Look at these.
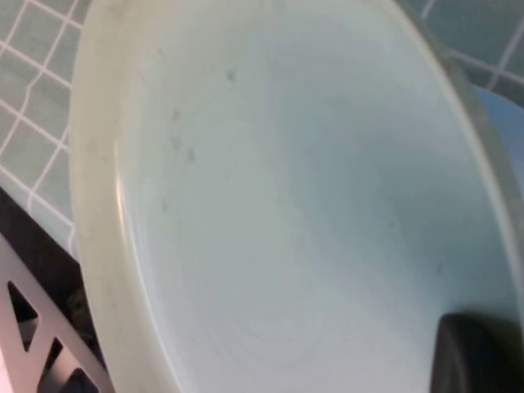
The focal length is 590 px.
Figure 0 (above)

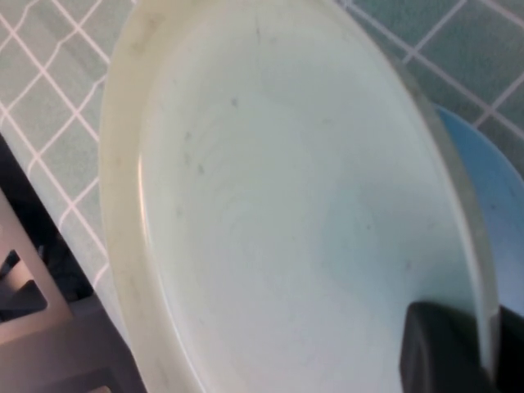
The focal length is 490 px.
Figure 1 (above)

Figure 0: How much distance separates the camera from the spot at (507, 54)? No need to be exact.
Along the camera's viewing axis, the spot at (507, 54) is 299 mm out.
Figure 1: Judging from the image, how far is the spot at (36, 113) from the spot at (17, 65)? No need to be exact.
The spot at (36, 113) and the spot at (17, 65) are 46 mm apart.
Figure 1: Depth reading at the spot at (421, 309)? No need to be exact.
From where the picture was taken, the spot at (421, 309) is about 108 mm away.
